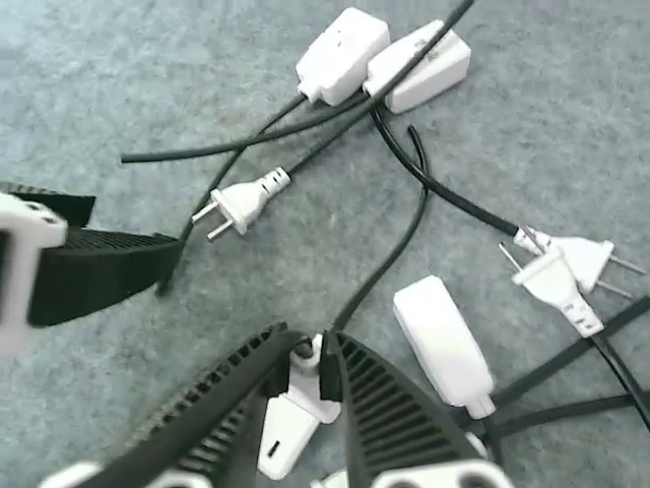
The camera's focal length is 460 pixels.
Query: What depth would a depth sensor at the camera report for the surface at 26,250? (Unit: centimetres) Number only.
Result: 12.2
Query: Say which is nearer to the lens: the white outlet socket at 290,422 or the surface at 500,191.
Result: white outlet socket at 290,422
Query: Say the depth of the surface at 224,299. (Unit: centimetres) Number only.
Result: 22.6
Query: Guess how far the surface at 127,40 is from the lens. (Unit: centimetres) Number only.
Result: 28.5
Query: Is the surface at 153,349 in front of the surface at 37,173, as seen from the camera? (yes/no)
Result: yes
